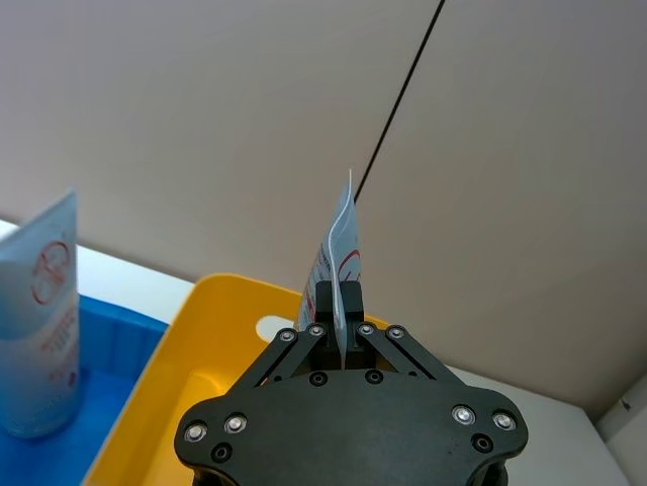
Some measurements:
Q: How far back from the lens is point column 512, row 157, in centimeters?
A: 42.0 centimeters
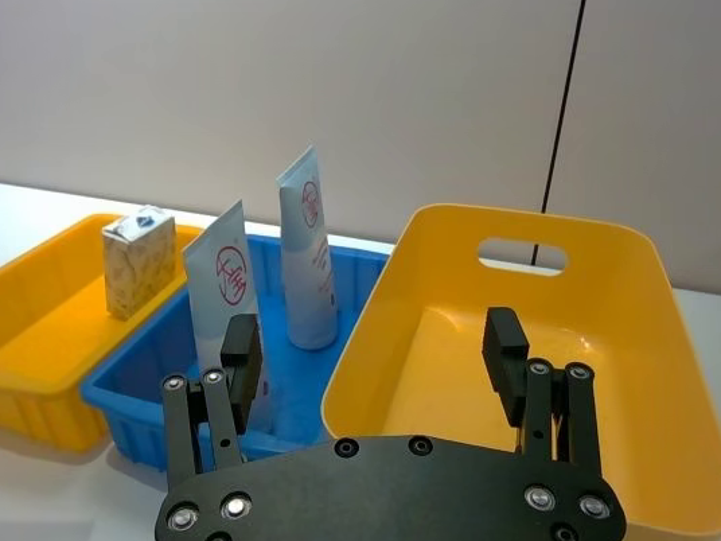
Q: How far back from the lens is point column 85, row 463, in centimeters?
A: 38.1 centimeters
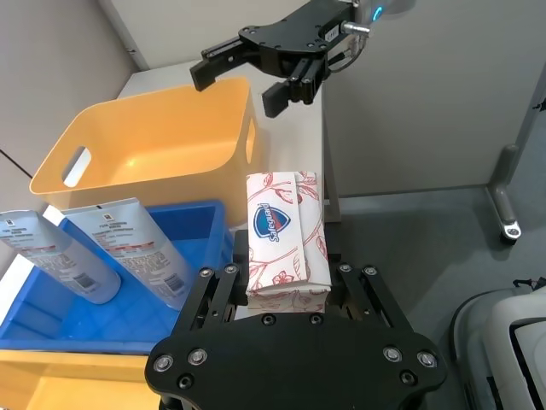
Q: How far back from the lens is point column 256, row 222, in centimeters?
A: 15.7 centimeters
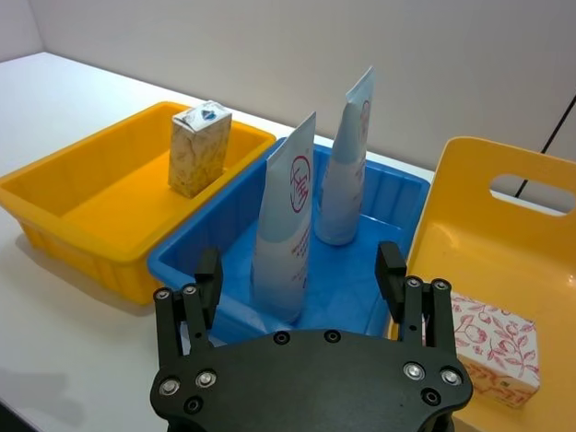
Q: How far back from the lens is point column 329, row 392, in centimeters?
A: 9.9 centimeters
